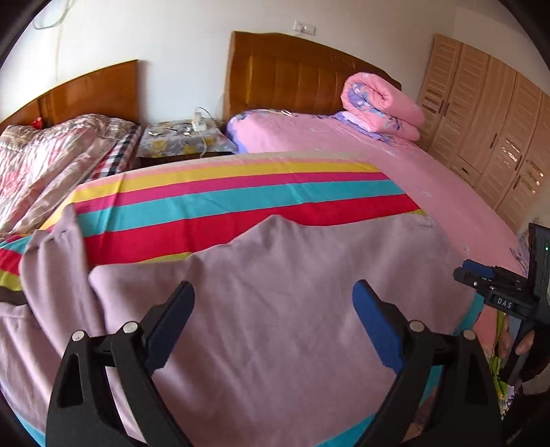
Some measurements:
Input: Is the spot at pixel [148, 191] nearer to the camera than the nightstand at [182, 141], or the other way round?
Output: The spot at pixel [148, 191].
Input: What distance separates the striped blanket at [241, 206] from the spot at pixel [333, 172]? No need to be exact.
Output: 28 cm.
Input: Identify the one closer to the camera: the spot at pixel [333, 172] or the striped blanket at [241, 206].
Output: The striped blanket at [241, 206].
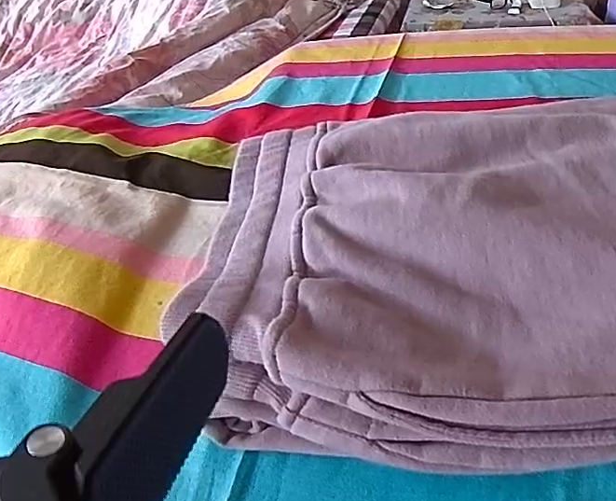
Input: Is the spot at pixel [441, 428] nearer to the camera than the rumpled floral quilt at [30, 64], or the other way round?
Output: The spot at pixel [441, 428].
Input: What distance separates the nightstand at [499, 4] from the spot at pixel [504, 333]? No need to be exact.
Output: 141 cm.
Input: Identify the one closer to the camera: the nightstand at [499, 4] or the spot at pixel [350, 492].
Output: The spot at pixel [350, 492].
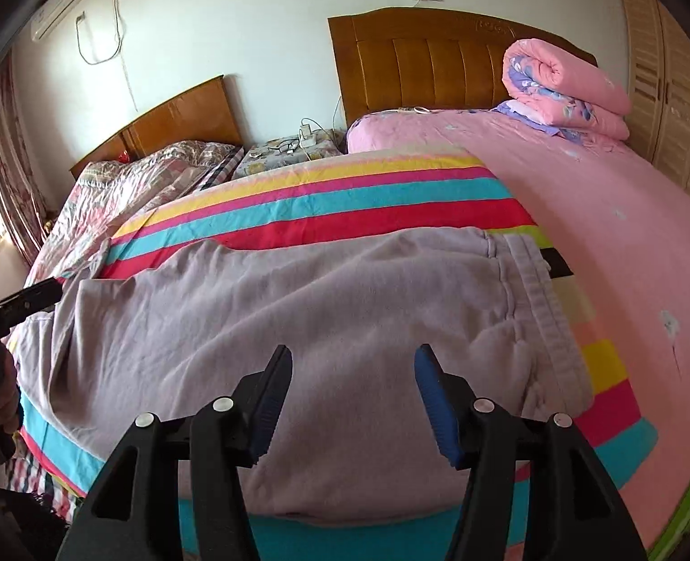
Input: Is the spot at pixel [160, 127] nearer to the camera than the spot at pixel [191, 361], or the other way round?
Output: The spot at pixel [191, 361].
Input: What distance separates the pants at [306, 323] from the spot at pixel [374, 128]? No need to be exact.
Output: 101 cm.
Input: Identify the one closer to the camera: the spot at pixel [222, 129] or the wooden headboard at [432, 57].
Output: The wooden headboard at [432, 57].
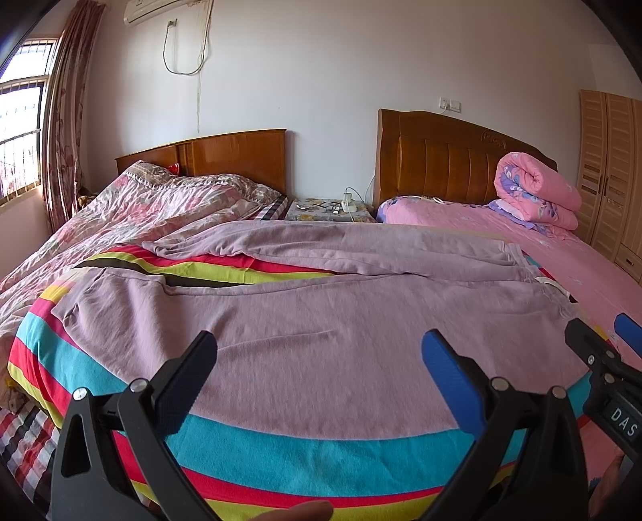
Input: Is the spot at pixel [363, 368] nearer to the camera than the spot at pixel [398, 208], or the other way round?
Output: The spot at pixel [363, 368].
Input: What distance separates the spot at pixel [401, 313] from the spot at pixel [345, 282]? No need to be exact.
Output: 10 cm.
Input: Identify the one closer to the camera: the spot at pixel [477, 138] or the spot at pixel [401, 313].
Output: The spot at pixel [401, 313].
